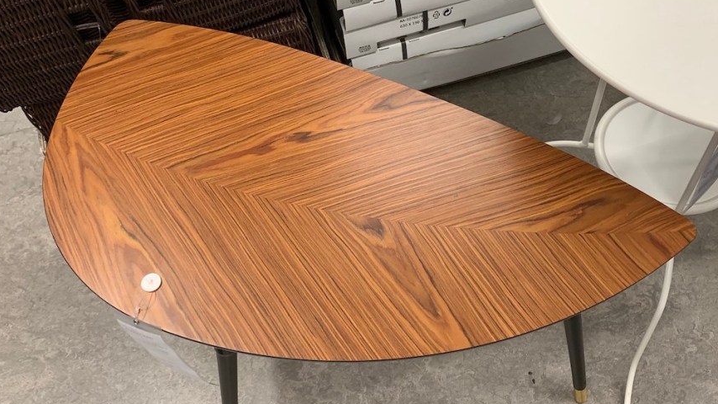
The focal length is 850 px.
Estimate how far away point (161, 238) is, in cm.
121.8
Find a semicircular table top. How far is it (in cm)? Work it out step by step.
Pixel: (328, 207)
Edges: (49, 156), (673, 254)
Span in the image = sqrt((673 - 49)^2 + (254 - 156)^2) = 632 px
Physical span: about 92.0 cm
Distance from the camera = focal length * physical span / span in the image = 850 * 92.0 / 632 = 123.7 cm
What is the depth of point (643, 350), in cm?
155.2
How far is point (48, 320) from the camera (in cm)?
173.6
